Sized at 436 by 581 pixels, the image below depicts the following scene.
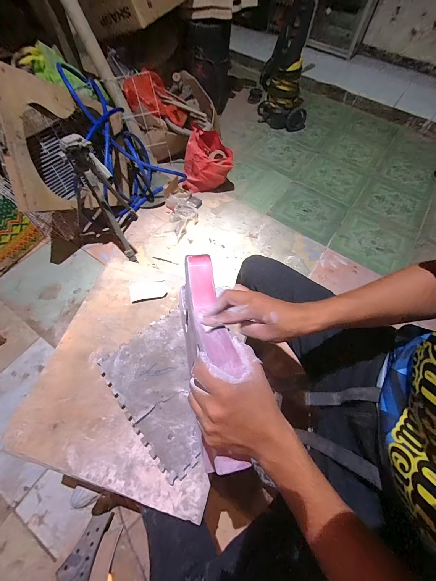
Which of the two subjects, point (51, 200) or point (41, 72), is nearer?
point (51, 200)

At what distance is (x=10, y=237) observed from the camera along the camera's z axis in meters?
1.057

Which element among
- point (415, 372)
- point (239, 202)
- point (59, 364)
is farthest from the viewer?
point (239, 202)

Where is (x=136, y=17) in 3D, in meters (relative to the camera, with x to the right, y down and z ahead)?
(-0.392, -1.319, 1.175)

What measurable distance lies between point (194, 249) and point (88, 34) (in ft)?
3.234

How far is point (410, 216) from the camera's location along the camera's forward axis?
1.413 metres

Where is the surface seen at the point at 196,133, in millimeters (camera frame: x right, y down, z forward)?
(-108, -799, 1241)

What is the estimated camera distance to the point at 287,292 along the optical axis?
59.9cm

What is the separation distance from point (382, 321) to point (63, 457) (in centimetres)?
64.6

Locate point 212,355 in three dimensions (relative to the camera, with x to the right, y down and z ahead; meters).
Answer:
(-0.007, 0.084, 0.314)

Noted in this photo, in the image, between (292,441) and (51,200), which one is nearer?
(292,441)

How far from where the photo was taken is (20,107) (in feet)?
2.632

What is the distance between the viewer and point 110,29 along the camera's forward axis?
1.289 metres

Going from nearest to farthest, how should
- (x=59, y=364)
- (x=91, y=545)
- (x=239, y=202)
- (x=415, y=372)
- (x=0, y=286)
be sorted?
(x=415, y=372), (x=59, y=364), (x=91, y=545), (x=0, y=286), (x=239, y=202)

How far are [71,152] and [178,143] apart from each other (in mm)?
739

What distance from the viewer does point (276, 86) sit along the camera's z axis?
1.623 m

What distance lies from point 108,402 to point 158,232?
933mm

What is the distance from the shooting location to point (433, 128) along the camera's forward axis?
1.771 metres

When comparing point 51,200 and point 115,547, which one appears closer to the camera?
point 115,547

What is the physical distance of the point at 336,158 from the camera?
165.2 centimetres

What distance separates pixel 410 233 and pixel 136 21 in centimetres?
178.0

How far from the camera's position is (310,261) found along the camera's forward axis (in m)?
1.263

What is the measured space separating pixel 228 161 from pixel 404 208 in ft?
3.548
